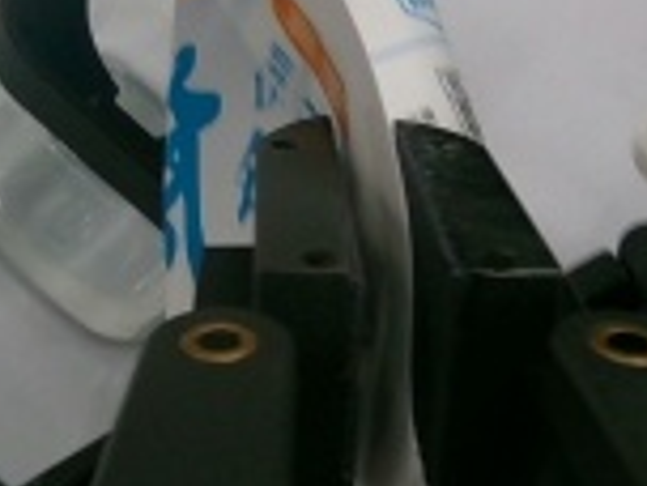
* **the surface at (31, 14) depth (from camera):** 162 millimeters
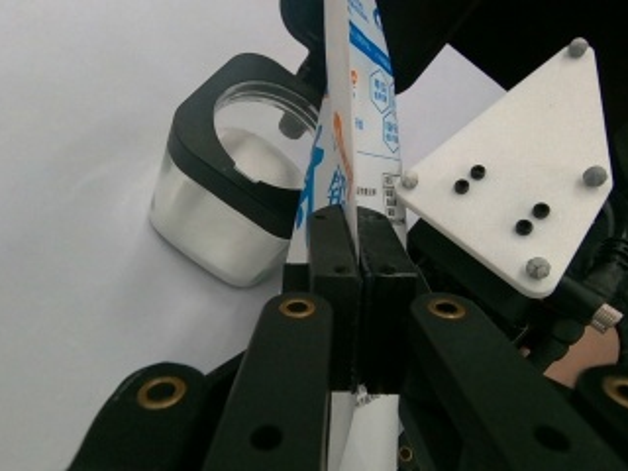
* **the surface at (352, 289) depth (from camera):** 81 millimeters
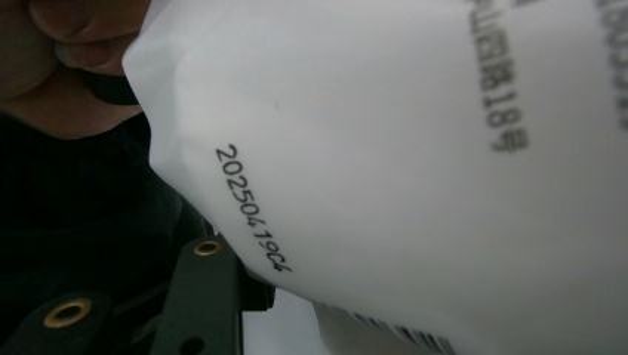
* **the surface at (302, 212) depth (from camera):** 62 millimeters
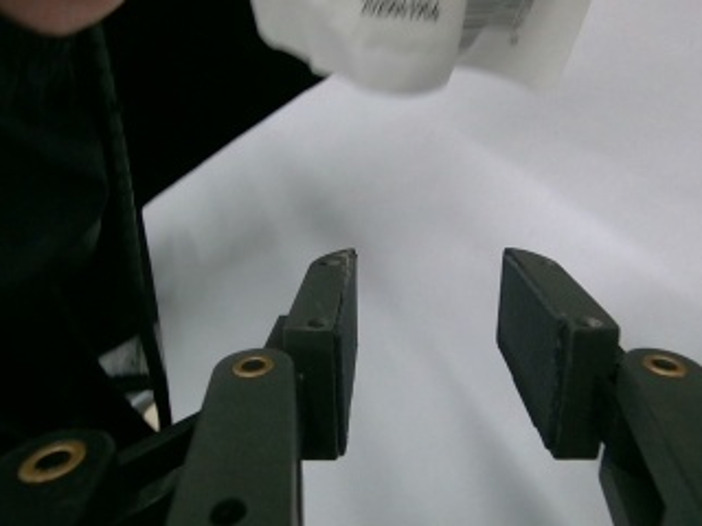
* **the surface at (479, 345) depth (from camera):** 189 millimeters
